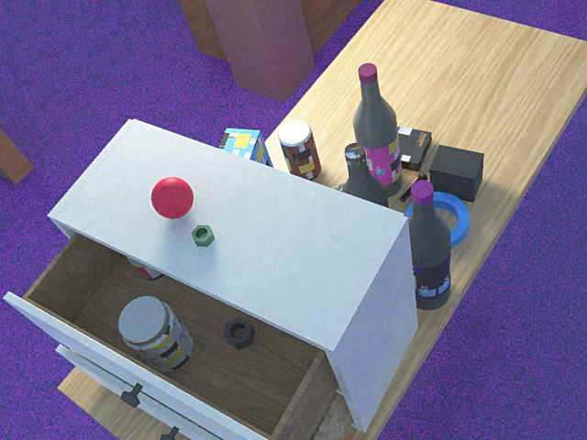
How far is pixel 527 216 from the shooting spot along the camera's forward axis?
1.926 metres

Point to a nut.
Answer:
(236,326)

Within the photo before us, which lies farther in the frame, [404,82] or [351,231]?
[404,82]

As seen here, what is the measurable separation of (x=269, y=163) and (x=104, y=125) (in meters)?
1.544

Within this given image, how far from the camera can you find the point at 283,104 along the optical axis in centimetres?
239.4

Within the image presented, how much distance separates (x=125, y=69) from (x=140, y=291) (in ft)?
6.228

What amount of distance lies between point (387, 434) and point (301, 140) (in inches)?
34.35

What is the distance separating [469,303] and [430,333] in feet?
2.597

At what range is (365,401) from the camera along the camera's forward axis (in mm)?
932

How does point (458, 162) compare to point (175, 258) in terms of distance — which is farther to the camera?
point (458, 162)

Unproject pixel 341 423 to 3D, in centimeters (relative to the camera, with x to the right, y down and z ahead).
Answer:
(7.1, 30.1, 94.4)

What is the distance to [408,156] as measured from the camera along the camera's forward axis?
1.246 meters

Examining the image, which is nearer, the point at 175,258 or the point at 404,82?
the point at 175,258

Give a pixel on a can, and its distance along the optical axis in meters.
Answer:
(300, 149), 1.208 meters

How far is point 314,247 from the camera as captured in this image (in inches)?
31.81

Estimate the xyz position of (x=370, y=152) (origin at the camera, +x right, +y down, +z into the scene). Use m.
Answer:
(0.135, -0.119, 1.126)

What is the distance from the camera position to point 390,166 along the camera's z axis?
3.809 ft

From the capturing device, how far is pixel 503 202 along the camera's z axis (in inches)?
46.36

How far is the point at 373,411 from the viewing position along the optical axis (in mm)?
999
